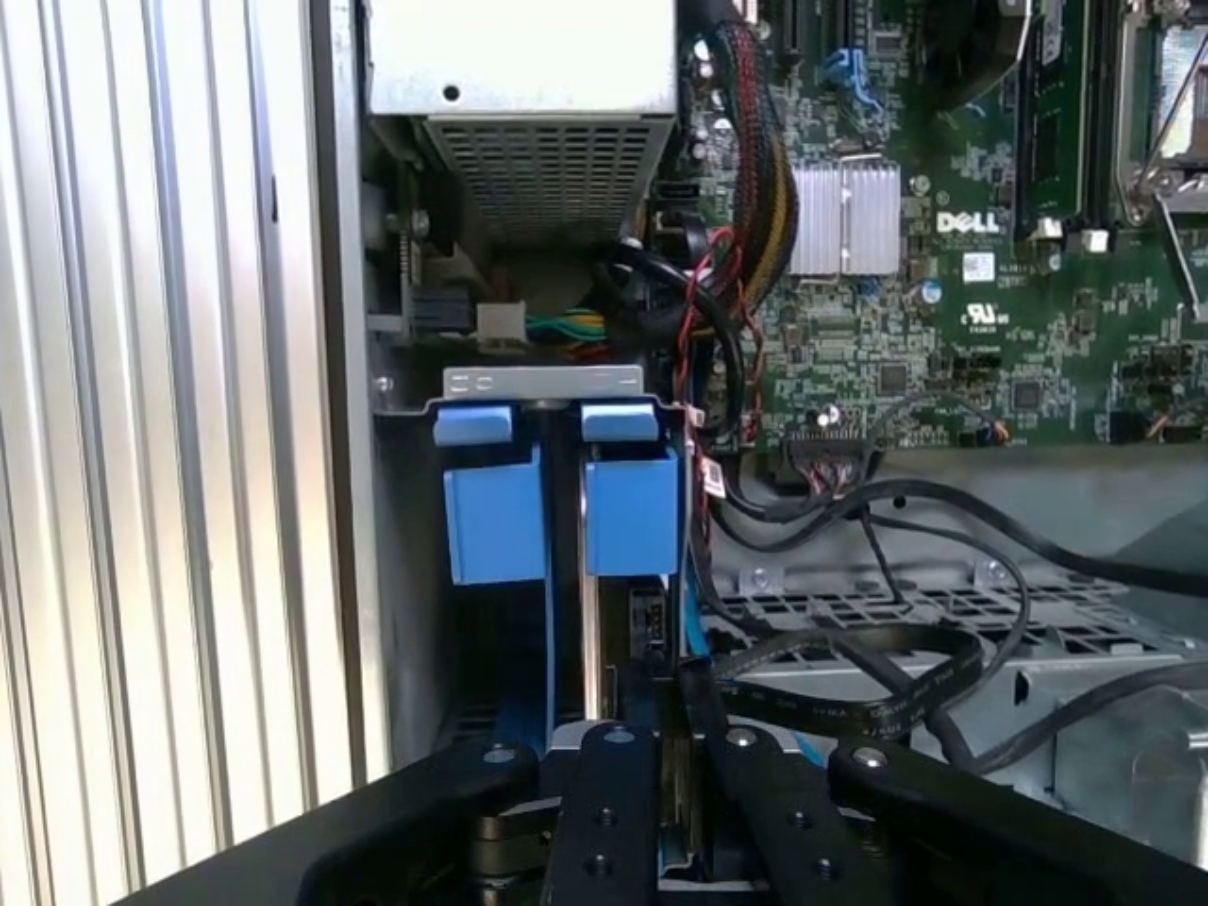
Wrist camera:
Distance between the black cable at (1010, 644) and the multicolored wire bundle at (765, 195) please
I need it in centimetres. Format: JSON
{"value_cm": 16.4}
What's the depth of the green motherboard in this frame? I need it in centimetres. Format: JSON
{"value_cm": 31.3}
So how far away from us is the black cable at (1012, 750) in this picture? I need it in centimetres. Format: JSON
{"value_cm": 23.0}
